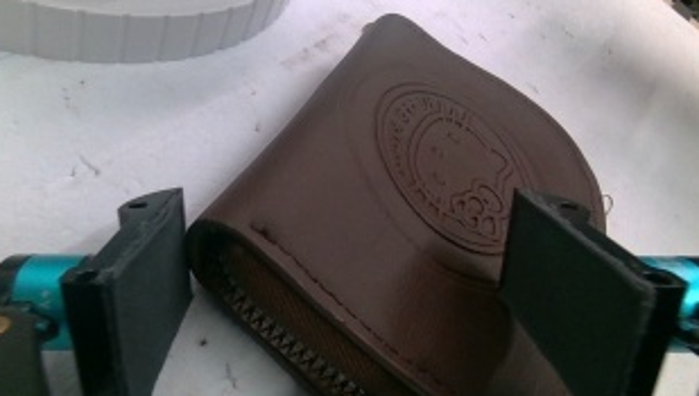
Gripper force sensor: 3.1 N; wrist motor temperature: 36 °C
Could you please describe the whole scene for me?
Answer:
A brown leather-look wallet or pouch with an embossed round emblem lies on a scuffed white surface, with a zipper visible along its near edge. Two black gripper jaws with teal parts behind them are on either side of it. Part of a round, pale grey or white object with a ridged side shows at the upper left.
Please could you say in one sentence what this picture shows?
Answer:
The picture shows a robot gripper's black jaws on either side of a brown zippered wallet or pouch on a white surface.
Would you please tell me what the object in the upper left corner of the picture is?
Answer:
It is part of a round, pale object with a ridged side, perhaps a lid or a shallow container.
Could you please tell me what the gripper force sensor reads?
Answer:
The gripper force sensor reads 3.1 N.
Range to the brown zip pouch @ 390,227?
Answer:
About 9.4 centimeters.
